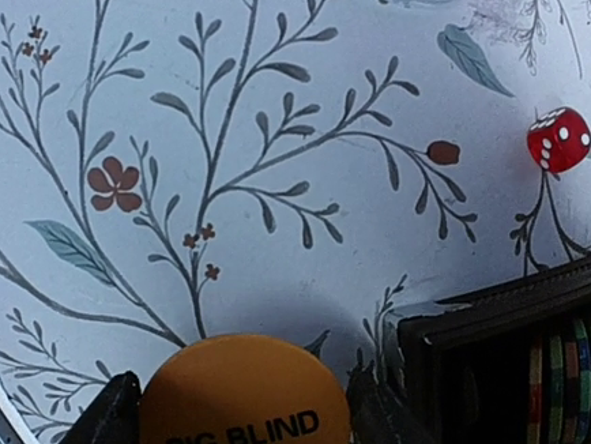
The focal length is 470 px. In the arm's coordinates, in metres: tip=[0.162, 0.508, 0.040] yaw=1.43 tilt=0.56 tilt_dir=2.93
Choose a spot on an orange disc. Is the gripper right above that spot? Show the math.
Orange disc: pixel (247, 411)
Going straight down, the gripper lands at: (245, 395)
Offset right in the picture ≈ -0.001 m
Offset up in the picture ≈ -0.001 m
Picture right, in the arm's axes = (cos(yaw), sin(yaw)) = (cos(1.43), sin(1.43)) = (0.140, 0.990)
Picture up, in the arm's axes = (-sin(yaw), cos(yaw)) = (-0.990, 0.140)
Move = offset right × picture right + offset up × picture up = -0.001 × (0.140, 0.990) + (-0.001) × (-0.990, 0.140) = (0.001, -0.001) m
New position = tip + move = (0.162, 0.508) + (0.001, -0.001) = (0.163, 0.507) m
Distance to move = √(0.001² + (-0.001)²) = 0.001 m
Lined up (within 0.02 m)? 0.001 < 0.02, so yes
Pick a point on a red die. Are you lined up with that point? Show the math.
Red die: pixel (558, 136)
Going straight down, the gripper lands at: (245, 395)
Offset right in the picture ≈ 0.096 m
Offset up in the picture ≈ 0.058 m
Picture right, in the arm's axes = (cos(yaw), sin(yaw)) = (cos(1.43), sin(1.43)) = (0.140, 0.990)
Picture up, in the arm's axes = (-sin(yaw), cos(yaw)) = (-0.990, 0.140)
Move = offset right × picture right + offset up × picture up = 0.096 × (0.140, 0.990) + 0.058 × (-0.990, 0.140) = (-0.044, 0.103) m
New position = tip + move = (0.162, 0.508) + (-0.044, 0.103) = (0.118, 0.611) m
Distance to move = √((-0.044)² + 0.103²) = 0.112 m
Lined up (within 0.02 m)? 0.112 ≥ 0.02, so no
